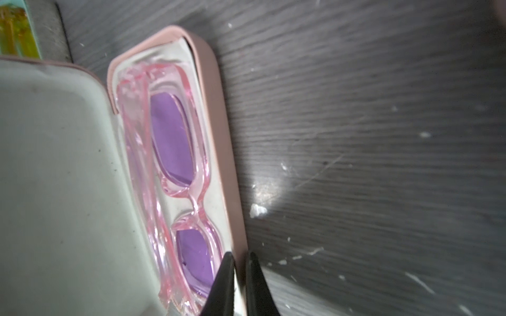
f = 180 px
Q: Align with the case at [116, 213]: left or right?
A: Left.
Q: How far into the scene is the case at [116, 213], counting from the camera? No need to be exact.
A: 12 cm.
